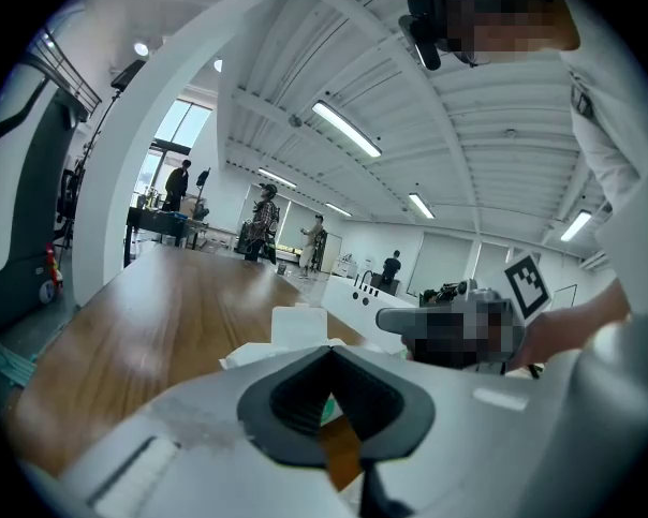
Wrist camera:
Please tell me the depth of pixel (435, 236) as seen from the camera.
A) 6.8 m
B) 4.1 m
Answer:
B)
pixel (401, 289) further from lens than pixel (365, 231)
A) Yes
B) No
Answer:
B)
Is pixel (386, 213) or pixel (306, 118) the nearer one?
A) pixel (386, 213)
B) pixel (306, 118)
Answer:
B)
